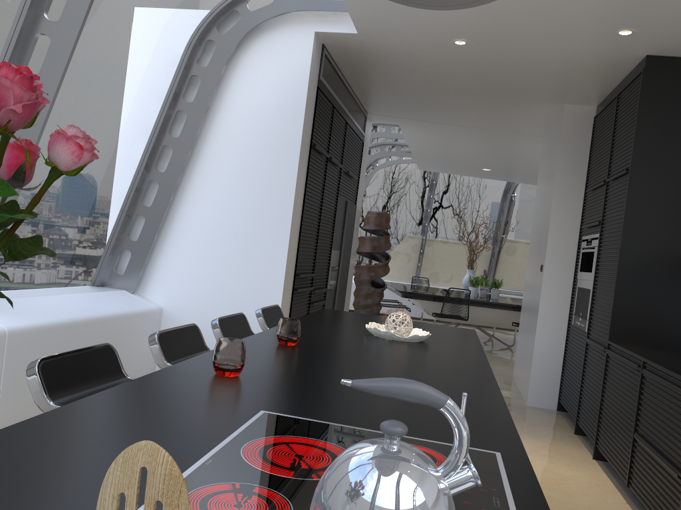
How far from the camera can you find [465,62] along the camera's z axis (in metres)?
4.80

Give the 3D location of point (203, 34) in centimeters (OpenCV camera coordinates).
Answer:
(-107, -172, 459)

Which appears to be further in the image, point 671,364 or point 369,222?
point 369,222

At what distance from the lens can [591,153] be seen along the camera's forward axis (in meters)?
5.51

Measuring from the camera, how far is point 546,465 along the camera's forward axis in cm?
395

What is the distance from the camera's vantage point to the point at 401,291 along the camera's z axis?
8.88 m

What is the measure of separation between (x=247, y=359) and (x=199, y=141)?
3.08 metres

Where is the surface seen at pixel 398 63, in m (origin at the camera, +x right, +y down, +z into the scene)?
(0.49, -1.63, 5.02)

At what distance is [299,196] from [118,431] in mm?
3591

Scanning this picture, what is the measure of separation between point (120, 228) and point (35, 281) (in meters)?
0.82

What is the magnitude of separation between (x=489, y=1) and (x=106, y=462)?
4.46 feet

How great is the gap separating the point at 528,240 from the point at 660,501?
32.8ft

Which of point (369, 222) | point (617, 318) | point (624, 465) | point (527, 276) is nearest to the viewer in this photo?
point (624, 465)

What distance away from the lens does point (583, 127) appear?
5.58m

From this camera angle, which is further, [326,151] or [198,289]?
[326,151]

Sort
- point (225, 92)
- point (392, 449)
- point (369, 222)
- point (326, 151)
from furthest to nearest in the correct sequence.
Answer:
point (369, 222) → point (326, 151) → point (225, 92) → point (392, 449)

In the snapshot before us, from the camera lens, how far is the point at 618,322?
4.17 meters

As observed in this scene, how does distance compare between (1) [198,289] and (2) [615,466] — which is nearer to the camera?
(2) [615,466]

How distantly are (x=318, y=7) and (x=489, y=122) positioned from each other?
294cm

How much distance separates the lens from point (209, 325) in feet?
15.3

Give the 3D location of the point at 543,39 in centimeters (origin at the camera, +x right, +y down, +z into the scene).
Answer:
(142, -151, 413)

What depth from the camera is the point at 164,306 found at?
15.5ft

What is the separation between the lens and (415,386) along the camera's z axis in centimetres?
87
